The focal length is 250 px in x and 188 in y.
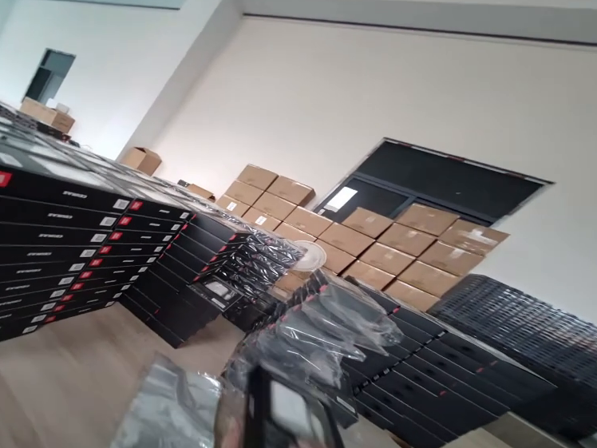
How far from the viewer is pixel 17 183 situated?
0.139 m

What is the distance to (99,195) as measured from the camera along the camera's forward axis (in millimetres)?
221

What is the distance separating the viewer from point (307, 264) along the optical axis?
2108 millimetres

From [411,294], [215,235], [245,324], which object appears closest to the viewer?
[215,235]

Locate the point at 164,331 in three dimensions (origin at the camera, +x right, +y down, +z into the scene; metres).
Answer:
(-0.261, 0.300, 0.461)

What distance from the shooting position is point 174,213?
1.309 ft

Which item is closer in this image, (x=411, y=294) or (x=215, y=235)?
(x=215, y=235)

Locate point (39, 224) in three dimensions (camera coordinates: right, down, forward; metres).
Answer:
(-0.238, -0.002, 0.173)

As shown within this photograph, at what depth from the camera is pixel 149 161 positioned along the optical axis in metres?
2.672

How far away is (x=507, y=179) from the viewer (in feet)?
9.782

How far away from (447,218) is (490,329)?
115.6cm

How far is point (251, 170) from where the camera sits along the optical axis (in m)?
2.456

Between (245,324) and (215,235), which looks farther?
(245,324)

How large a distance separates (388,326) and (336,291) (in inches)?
3.46

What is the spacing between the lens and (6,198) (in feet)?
0.443

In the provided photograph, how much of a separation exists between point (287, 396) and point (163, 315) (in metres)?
0.300

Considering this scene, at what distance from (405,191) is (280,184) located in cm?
117.6

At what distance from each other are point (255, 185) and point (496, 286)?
219.4 centimetres

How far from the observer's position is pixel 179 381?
389 millimetres

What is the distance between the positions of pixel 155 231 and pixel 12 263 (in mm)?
219

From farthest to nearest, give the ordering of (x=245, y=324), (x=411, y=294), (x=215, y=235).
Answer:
(x=411, y=294) → (x=245, y=324) → (x=215, y=235)

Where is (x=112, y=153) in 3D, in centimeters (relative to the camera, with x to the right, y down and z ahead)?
(-237.3, -130.3, 283.2)
